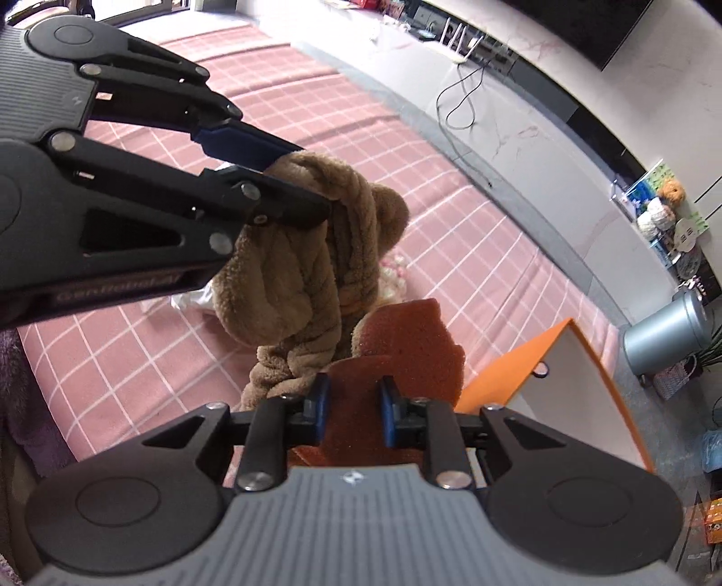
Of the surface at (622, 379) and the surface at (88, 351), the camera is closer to the surface at (88, 351).
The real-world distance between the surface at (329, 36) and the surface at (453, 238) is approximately 167 cm.
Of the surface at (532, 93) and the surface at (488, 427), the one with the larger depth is the surface at (532, 93).
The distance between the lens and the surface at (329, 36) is 138 cm.
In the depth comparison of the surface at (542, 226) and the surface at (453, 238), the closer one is the surface at (453, 238).
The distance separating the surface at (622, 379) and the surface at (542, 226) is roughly 72 cm.
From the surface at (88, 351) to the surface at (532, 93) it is 172 cm.
